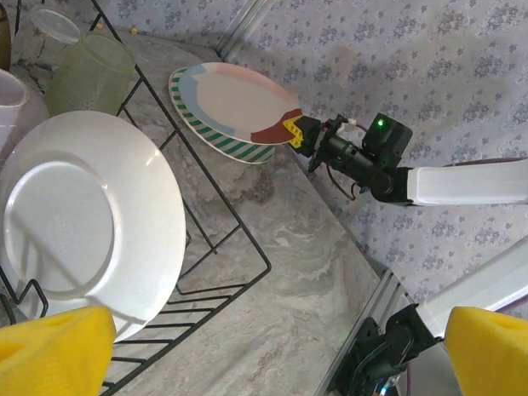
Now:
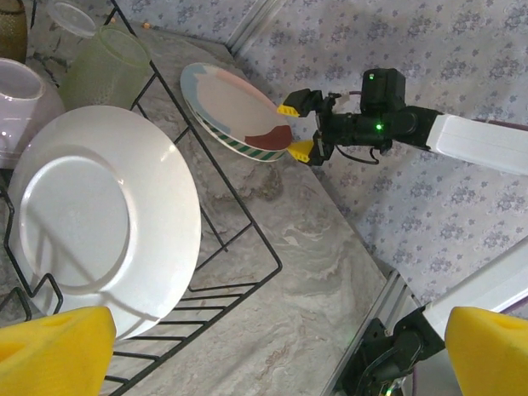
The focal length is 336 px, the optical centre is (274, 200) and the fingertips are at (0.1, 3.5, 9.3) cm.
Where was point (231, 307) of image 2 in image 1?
[219, 309]
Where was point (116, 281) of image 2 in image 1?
[101, 285]
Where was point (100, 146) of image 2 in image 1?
[84, 151]
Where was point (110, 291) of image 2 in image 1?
[96, 296]
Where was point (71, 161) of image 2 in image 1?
[56, 167]
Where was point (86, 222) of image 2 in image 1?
[71, 227]
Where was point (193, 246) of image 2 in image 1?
[179, 250]
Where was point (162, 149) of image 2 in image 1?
[147, 154]
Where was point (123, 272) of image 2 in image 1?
[109, 276]
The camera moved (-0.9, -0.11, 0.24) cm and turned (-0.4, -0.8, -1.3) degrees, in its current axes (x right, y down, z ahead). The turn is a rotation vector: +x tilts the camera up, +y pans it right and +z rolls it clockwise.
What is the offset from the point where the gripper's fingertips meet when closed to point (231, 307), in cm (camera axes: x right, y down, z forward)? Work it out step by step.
Same point in image 1: (219, 309)
Lens distortion: small
With the camera's turn undone = (219, 309) rotated by (0.4, 0.8, 1.3) degrees = (222, 305)
Disparity in x = 222 - 231 = -9 px, too small to triangulate
Estimated depth ≈ 30.5 cm
Right of the camera = (x - centre x) * depth / focal length = (231 - 274) * 30.5 / 336 = -3.9 cm
Down from the camera = (y - centre y) * depth / focal length = (307 - 200) * 30.5 / 336 = 9.7 cm
Offset = (right, down, depth) - fingertips = (-3.9, 9.7, 30.5) - (0.1, 3.5, 9.3) = (-4.0, 6.2, 21.2) cm
If I closed now, would that point be between the fingertips? no
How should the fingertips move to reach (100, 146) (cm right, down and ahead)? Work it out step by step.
Same point in image 1: (84, 151)
Lens distortion: small
With the camera's turn undone = (84, 151) rotated by (0.4, 0.8, 1.3) degrees = (91, 145)
Disparity in x = 91 - 100 = -9 px, too small to triangulate
Estimated depth ≈ 25.9 cm
Right of the camera ≈ -13.6 cm
Down from the camera ≈ -4.3 cm
Offset = (right, down, depth) - fingertips = (-13.6, -4.3, 25.9) - (0.1, 3.5, 9.3) = (-13.7, -7.8, 16.6) cm
If I closed now, would that point be between the fingertips? no
